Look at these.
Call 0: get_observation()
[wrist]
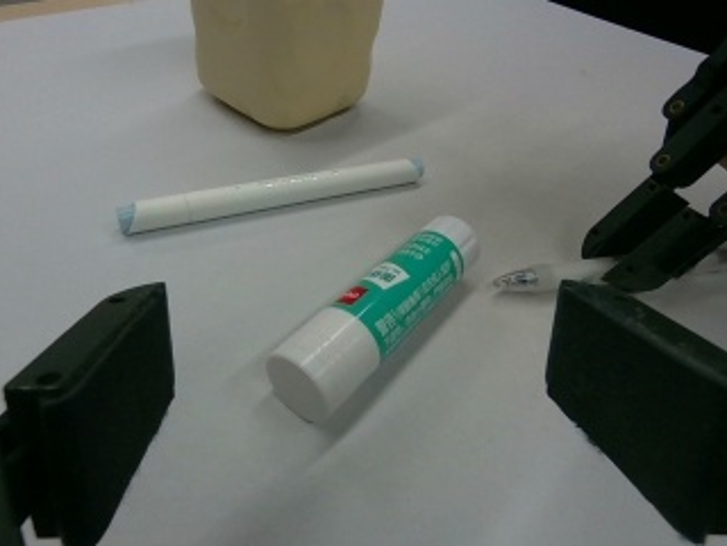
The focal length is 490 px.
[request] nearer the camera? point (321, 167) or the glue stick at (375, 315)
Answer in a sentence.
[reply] Comparing point (321, 167) and the glue stick at (375, 315), the smaller distance from the camera belongs to the glue stick at (375, 315).
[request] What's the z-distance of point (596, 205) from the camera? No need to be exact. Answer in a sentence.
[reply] Point (596, 205) lies at roughly 273 mm from the camera.
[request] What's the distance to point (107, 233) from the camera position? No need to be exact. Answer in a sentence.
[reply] The depth at point (107, 233) is 199 mm.
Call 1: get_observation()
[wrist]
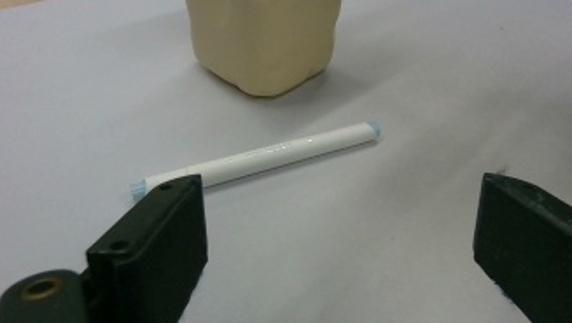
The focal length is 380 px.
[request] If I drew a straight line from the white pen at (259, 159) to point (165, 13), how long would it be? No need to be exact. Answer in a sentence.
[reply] A straight line from the white pen at (259, 159) to point (165, 13) would be 214 mm long.
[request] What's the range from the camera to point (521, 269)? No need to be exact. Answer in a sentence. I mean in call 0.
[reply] Point (521, 269) is at a depth of 224 mm.
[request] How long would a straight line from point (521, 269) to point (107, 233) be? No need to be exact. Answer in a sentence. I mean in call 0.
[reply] Measured point to point, point (521, 269) and point (107, 233) are 179 mm apart.
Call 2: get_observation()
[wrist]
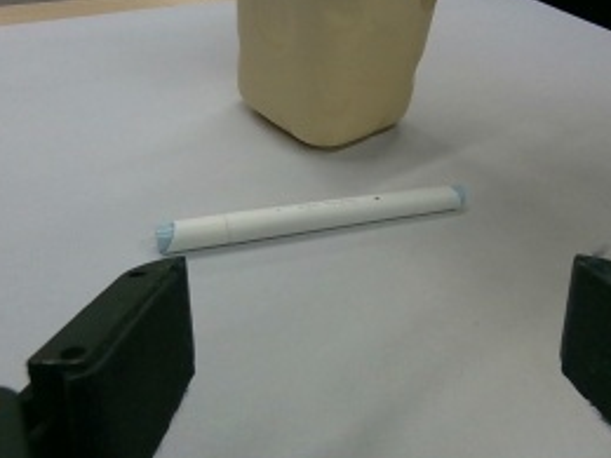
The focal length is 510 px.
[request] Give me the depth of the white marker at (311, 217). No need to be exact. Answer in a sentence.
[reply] From where the picture was taken, the white marker at (311, 217) is about 226 mm away.
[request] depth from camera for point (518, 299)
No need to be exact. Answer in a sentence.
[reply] Relative to the camera, point (518, 299) sits at a depth of 213 mm.
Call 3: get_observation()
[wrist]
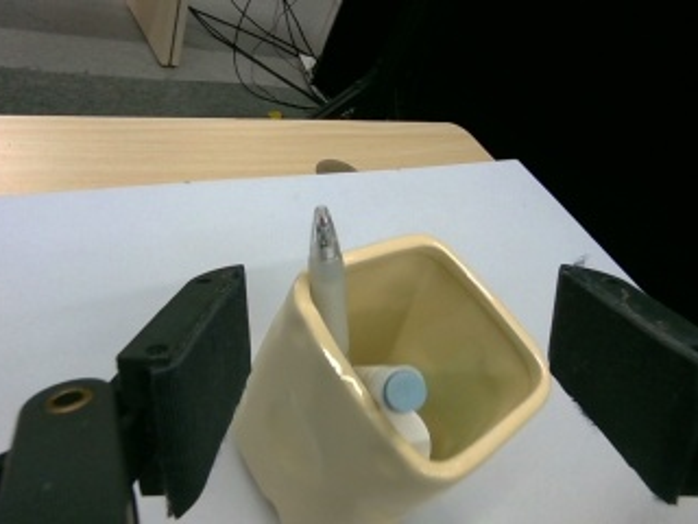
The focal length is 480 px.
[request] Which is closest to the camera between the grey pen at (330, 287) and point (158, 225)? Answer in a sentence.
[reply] Of the grey pen at (330, 287) and point (158, 225), nearest the camera position is the grey pen at (330, 287).
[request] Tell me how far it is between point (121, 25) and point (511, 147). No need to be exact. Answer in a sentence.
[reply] Measured in 3D, the distance from point (121, 25) to point (511, 147) is 1413 mm.
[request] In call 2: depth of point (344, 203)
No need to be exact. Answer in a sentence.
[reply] Point (344, 203) has a depth from the camera of 233 mm.
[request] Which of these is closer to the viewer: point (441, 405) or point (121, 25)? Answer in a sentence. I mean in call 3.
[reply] For point (441, 405) versus point (121, 25), closer to the camera is point (441, 405).
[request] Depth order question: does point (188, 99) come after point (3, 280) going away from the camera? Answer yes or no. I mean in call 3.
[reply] yes
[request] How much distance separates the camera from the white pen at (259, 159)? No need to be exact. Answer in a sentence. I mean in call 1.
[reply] From where the picture was taken, the white pen at (259, 159) is about 212 mm away.
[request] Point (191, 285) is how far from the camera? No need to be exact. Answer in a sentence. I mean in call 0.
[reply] The photo places point (191, 285) at a depth of 187 mm.
